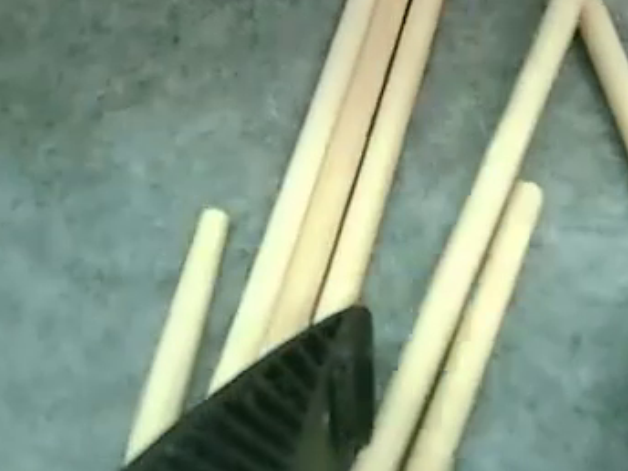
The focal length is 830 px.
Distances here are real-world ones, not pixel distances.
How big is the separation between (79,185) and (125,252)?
0.73 inches

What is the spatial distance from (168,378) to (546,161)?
0.08 metres

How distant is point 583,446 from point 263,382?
0.06 m

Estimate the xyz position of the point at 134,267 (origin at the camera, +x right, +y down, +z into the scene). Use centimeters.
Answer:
(-3.4, 0.6, 16.5)

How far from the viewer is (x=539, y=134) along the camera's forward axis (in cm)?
16.3

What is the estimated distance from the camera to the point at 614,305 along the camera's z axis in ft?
0.49

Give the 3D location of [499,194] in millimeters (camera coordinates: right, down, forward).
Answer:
(34, -7, 149)

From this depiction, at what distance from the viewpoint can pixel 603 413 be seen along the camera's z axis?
0.467 ft

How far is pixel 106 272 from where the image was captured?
6.50 inches

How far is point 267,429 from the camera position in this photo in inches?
4.04

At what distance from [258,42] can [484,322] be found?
7.9cm

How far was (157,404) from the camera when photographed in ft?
0.49

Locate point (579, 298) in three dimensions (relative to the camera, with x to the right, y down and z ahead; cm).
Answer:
(4.9, 1.2, 15.0)

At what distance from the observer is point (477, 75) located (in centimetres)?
17.0

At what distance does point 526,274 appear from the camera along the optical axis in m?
0.15

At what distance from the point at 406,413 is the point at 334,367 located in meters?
0.03

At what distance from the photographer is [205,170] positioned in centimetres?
17.0

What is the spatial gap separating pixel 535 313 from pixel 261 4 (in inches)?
3.55
